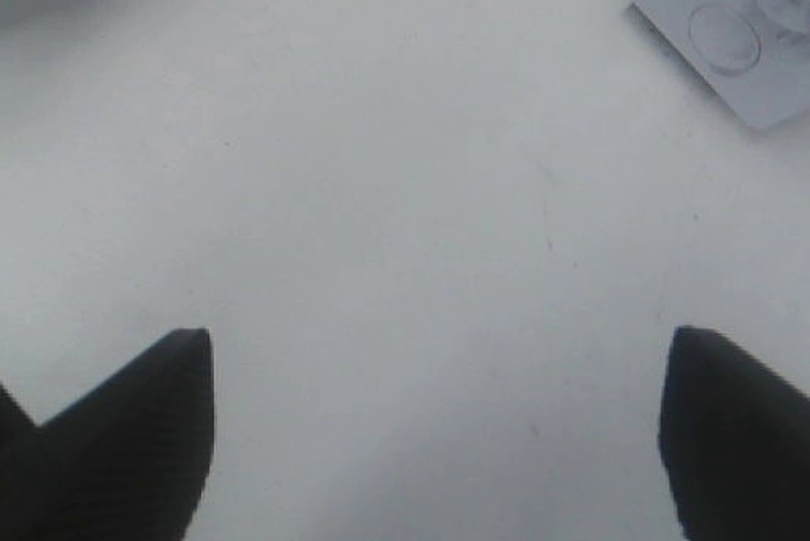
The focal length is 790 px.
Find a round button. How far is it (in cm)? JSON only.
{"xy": [722, 35], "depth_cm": 35.8}
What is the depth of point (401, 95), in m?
0.366
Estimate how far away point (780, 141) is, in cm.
40.7
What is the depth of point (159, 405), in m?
0.097
